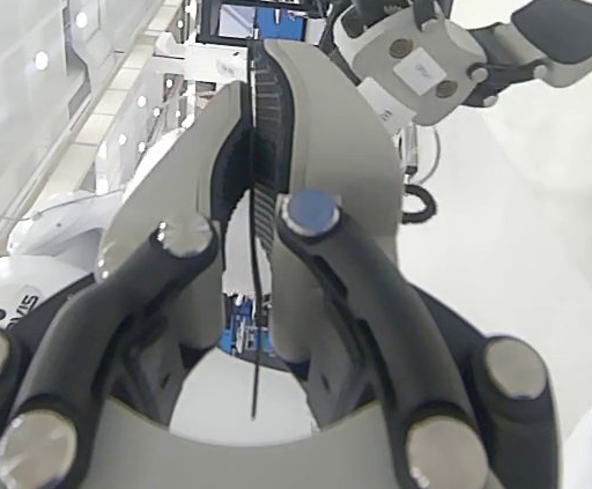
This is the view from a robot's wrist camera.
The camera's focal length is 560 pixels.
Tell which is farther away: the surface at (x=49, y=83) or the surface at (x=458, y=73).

The surface at (x=49, y=83)

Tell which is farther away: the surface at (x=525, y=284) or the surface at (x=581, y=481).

The surface at (x=525, y=284)

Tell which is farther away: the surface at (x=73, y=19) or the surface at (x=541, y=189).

The surface at (x=73, y=19)

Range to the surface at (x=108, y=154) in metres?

Approx. 5.99 meters

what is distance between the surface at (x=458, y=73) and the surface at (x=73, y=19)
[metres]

Approx. 6.57 meters

